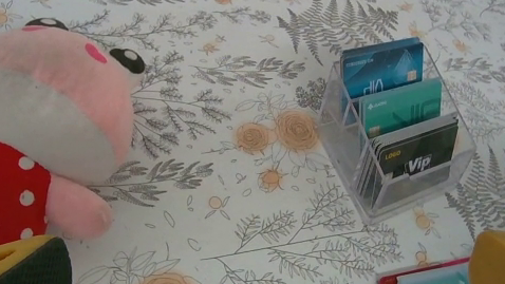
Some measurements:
Viewing this image upside down (turned, not mirrored), which side of the teal credit card near (392,110) is the pink plush toy near (37,101) on, left or right? Right.
Which direction, right or left, would the teal credit card near (392,110) travel in this view if relocated to the gripper's other side? Left.
To centre the card holder near (380,196) in the photo, should the card holder near (380,196) be slid left or right, as seen from the camera? Left.
